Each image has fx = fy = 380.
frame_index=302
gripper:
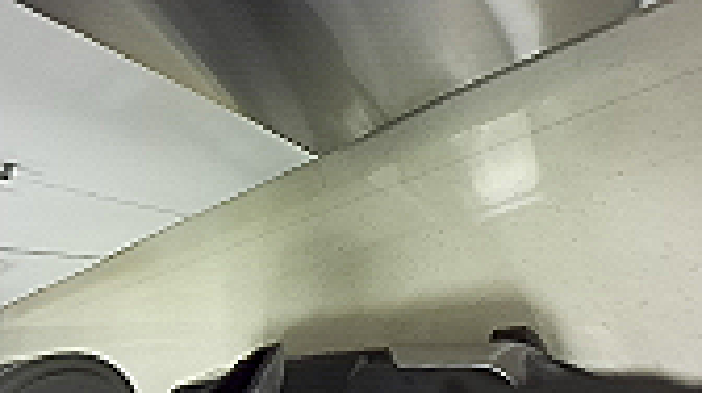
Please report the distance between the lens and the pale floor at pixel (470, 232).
75.6 cm.

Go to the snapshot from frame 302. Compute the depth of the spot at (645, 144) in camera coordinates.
64.4 cm.

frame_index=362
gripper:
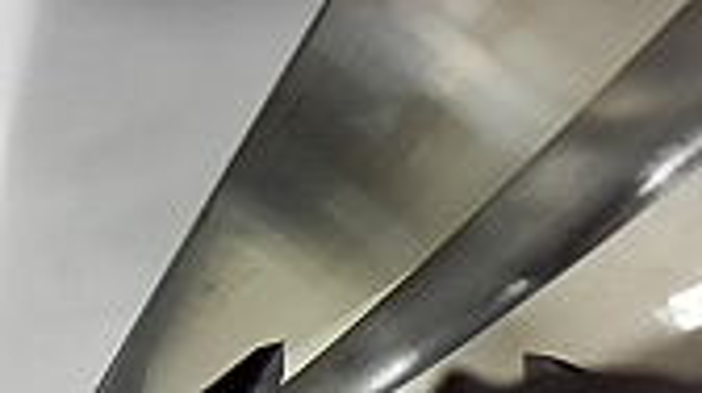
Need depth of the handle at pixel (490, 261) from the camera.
16.6 cm.

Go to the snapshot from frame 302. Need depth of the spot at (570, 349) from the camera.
62.4 cm.

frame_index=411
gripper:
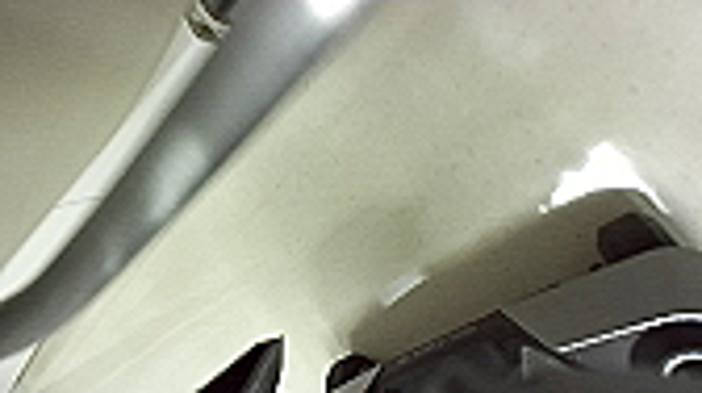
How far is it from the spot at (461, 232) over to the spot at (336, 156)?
28.4 cm.

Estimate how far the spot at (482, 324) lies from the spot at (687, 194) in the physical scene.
35.5 cm.

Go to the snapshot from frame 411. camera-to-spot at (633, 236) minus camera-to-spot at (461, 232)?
-21.4 cm.

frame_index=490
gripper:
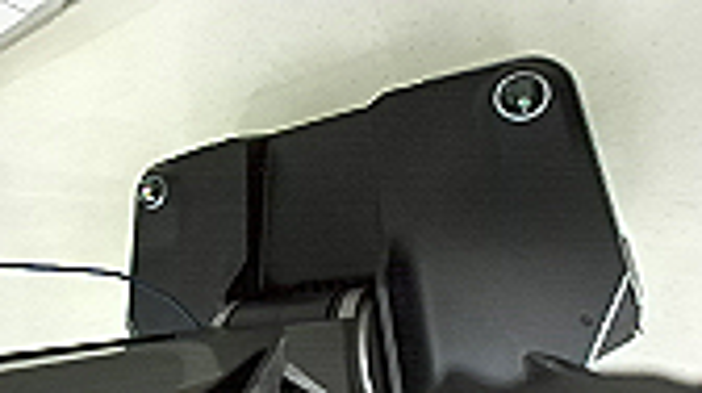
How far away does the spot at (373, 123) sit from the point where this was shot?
46.0 cm.

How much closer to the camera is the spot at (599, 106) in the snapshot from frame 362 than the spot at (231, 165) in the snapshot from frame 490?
41.4 cm.

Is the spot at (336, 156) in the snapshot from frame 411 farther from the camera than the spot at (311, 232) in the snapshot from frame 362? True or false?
True.

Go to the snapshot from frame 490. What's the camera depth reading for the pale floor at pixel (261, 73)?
88.4 cm.

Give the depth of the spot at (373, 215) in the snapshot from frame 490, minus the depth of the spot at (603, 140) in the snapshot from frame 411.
-9.7 cm.

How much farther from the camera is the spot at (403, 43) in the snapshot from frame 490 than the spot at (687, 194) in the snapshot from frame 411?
23.7 cm.

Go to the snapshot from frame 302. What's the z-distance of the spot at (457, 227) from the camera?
77.0 cm.

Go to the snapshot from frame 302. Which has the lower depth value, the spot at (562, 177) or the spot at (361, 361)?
The spot at (361, 361).

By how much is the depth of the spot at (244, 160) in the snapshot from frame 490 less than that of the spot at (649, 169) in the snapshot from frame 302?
9.0 cm.

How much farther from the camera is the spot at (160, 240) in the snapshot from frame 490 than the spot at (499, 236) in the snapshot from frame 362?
41.4 cm.

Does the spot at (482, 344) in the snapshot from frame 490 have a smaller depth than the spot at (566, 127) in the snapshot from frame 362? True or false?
False.

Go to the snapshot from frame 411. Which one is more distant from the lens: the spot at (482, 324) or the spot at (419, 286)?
The spot at (419, 286).

